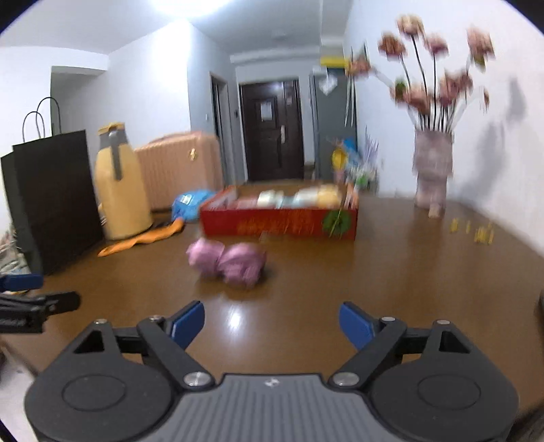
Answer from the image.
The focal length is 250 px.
Point 233,89 to the red box at pixel 279,223, how far?
Answer:
~462.2 cm
